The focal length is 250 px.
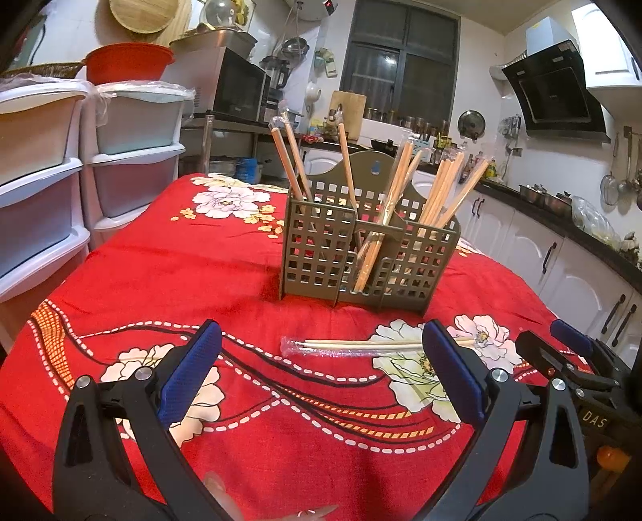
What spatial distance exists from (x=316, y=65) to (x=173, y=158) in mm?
1886

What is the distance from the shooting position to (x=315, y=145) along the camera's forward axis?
5.637 feet

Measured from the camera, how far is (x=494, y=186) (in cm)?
119.2

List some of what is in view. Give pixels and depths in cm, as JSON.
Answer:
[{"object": "desk", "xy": [261, 421], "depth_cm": 13.0}, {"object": "wrapped chopsticks", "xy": [373, 346], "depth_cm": 20.6}]

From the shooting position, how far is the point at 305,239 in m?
0.23

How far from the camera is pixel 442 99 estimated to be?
1.87 metres

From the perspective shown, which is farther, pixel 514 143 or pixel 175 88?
pixel 514 143

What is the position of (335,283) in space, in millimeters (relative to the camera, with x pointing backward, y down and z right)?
(-257, 29, 16)

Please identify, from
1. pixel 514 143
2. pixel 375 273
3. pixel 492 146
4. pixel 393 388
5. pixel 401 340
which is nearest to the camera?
pixel 393 388

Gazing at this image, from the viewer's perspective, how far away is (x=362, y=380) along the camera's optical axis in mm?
173

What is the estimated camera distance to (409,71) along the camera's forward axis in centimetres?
186.4

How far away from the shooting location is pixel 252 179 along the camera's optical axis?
1.11 metres

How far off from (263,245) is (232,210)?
0.15 m

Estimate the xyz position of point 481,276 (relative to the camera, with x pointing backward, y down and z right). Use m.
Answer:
(-0.364, 0.036, 0.281)

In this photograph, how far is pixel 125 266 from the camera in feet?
0.77

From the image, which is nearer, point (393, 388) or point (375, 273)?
point (393, 388)

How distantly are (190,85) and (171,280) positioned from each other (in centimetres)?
80.1

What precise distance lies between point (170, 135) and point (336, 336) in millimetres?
723
